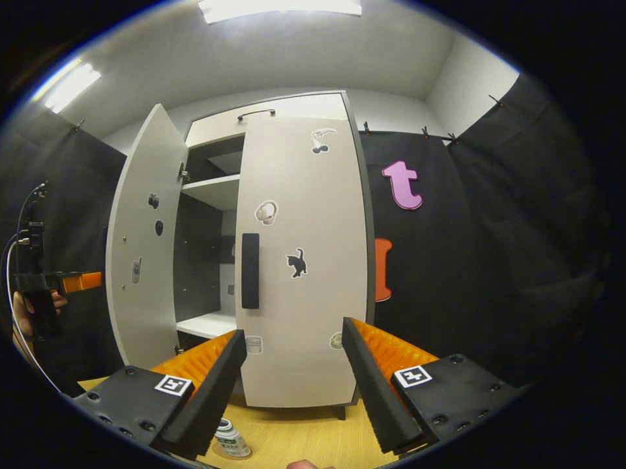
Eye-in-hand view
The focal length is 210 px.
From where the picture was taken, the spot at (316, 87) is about 156.1cm away.
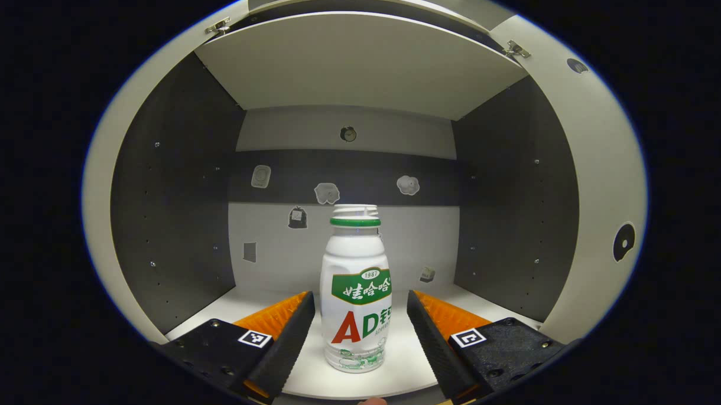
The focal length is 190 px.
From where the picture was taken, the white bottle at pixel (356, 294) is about 11.3cm away.
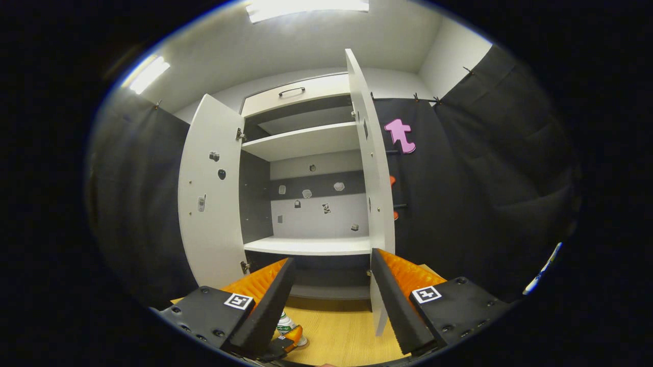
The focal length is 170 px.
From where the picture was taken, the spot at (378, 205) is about 25.1cm away.
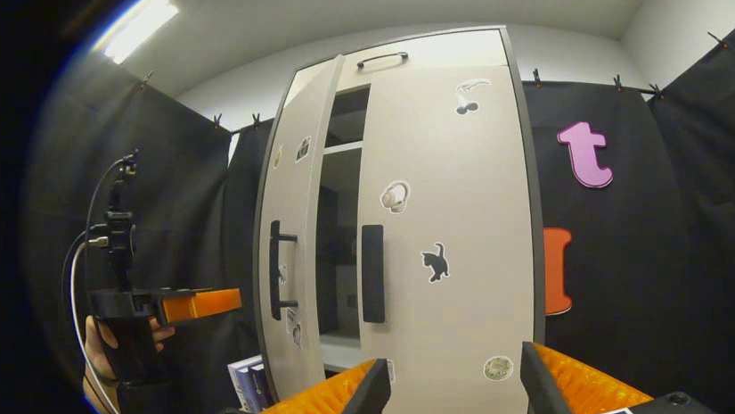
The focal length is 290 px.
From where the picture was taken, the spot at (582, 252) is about 72.4cm away.
